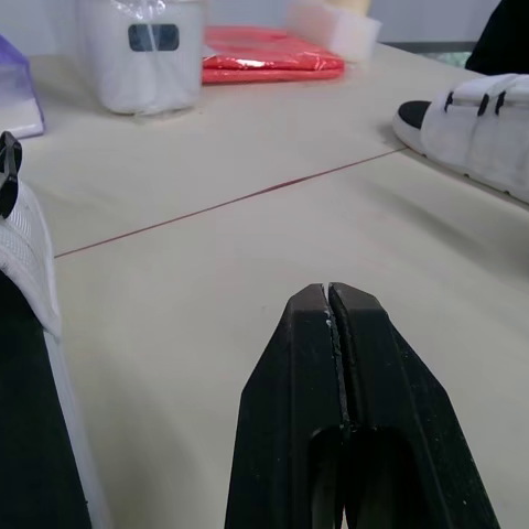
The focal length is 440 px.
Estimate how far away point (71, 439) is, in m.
0.120
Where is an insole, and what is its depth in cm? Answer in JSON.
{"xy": [6, 473], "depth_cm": 10.6}
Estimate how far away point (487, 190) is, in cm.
32.1
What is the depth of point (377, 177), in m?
0.319
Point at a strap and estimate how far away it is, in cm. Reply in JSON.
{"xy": [498, 127], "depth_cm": 29.3}
